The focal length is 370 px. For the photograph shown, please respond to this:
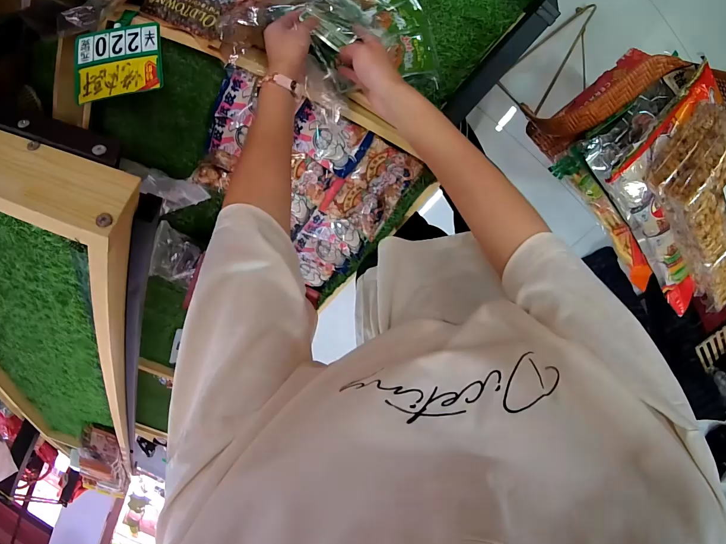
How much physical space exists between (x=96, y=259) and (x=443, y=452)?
0.847ft

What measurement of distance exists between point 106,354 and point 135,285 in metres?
0.088

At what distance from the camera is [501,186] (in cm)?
30.9

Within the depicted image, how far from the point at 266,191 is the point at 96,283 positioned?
0.178 meters

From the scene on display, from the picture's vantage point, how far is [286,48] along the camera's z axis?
372 millimetres

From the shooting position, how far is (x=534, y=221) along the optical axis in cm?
30.3

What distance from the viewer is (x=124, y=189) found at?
20.2 centimetres

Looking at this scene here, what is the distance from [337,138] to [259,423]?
44.8 cm

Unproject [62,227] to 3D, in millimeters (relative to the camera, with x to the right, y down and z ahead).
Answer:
(-186, -29, 168)

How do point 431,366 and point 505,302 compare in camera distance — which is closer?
point 431,366

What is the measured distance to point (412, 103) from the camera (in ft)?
1.128

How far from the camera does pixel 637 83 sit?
421 mm

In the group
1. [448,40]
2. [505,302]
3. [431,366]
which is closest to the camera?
[431,366]

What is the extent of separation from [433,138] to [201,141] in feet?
1.448

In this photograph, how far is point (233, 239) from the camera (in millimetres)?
289

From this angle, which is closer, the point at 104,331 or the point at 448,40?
the point at 104,331

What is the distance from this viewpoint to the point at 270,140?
1.123 feet

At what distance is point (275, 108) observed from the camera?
34.9 centimetres

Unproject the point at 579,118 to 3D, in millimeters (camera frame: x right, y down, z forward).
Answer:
(384, -270, 519)

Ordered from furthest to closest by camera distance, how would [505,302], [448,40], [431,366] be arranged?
[448,40]
[505,302]
[431,366]

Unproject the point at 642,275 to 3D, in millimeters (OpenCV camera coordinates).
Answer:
(689, 5, 700)

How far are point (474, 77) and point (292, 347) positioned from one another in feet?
1.465
